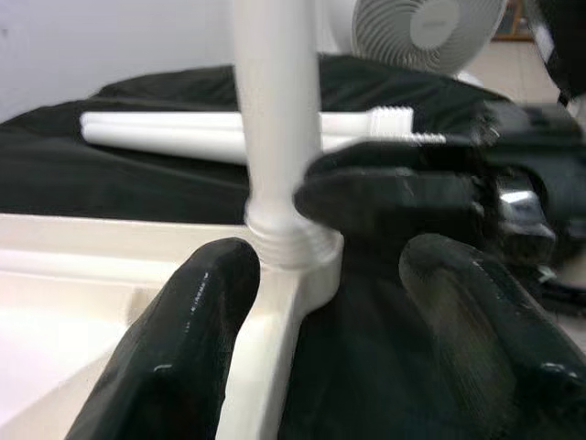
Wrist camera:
Question: The leaning leg @ (x=274, y=120) or pixel (x=186, y=301): which one is nearer the camera?
Answer: pixel (x=186, y=301)

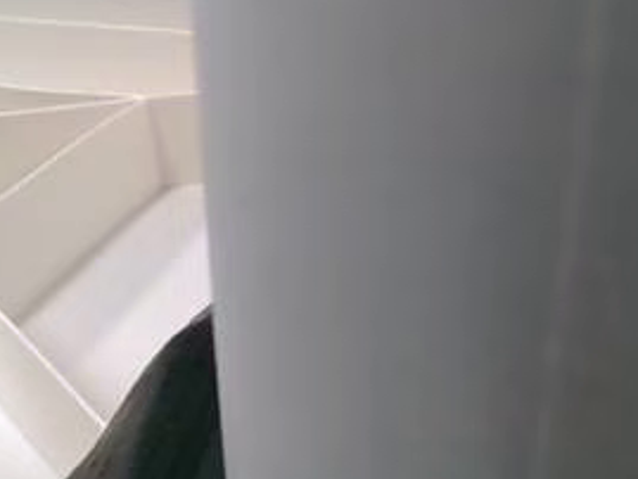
Question: Pixel (x=136, y=411) or the held leg @ (x=636, y=224): which one is nearer the camera?
Answer: the held leg @ (x=636, y=224)

